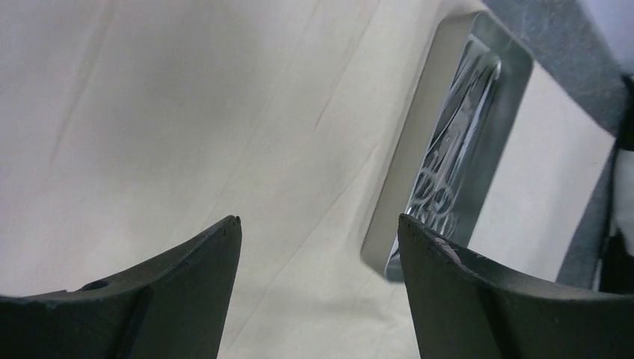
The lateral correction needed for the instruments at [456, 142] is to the right.
